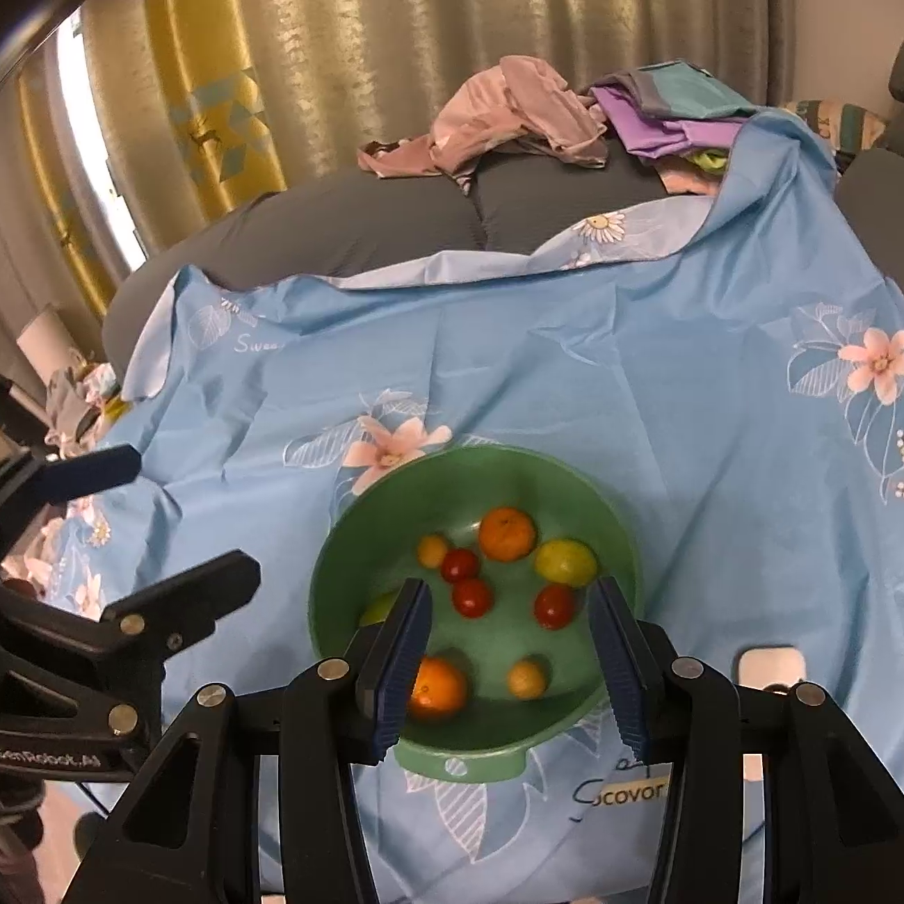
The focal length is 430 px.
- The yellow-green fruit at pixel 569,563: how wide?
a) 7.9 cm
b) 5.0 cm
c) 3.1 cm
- c
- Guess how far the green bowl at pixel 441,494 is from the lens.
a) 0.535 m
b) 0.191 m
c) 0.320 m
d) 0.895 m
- c
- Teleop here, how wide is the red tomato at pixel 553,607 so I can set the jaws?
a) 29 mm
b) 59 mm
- a
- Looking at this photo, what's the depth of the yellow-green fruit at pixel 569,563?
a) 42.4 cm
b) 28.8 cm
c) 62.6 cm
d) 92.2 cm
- b
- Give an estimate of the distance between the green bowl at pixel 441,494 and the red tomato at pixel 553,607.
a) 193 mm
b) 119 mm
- b
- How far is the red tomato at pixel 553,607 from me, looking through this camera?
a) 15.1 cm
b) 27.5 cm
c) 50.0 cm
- b
